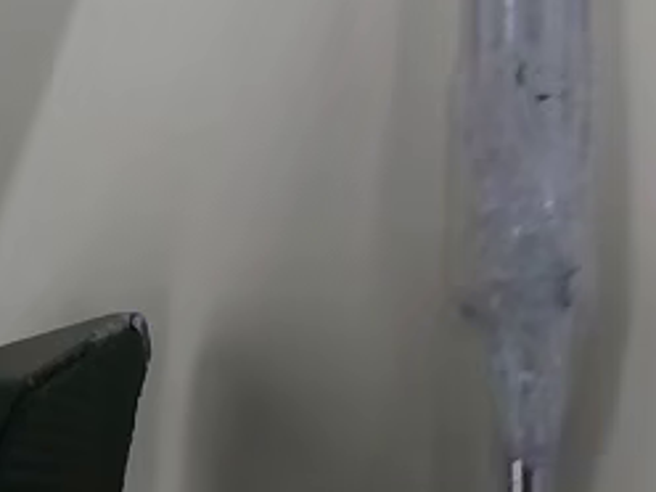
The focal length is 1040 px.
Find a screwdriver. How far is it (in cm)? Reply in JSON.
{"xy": [525, 104], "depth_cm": 11.3}
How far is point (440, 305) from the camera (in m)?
0.111
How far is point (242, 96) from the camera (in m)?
0.118
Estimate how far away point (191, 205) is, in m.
0.115
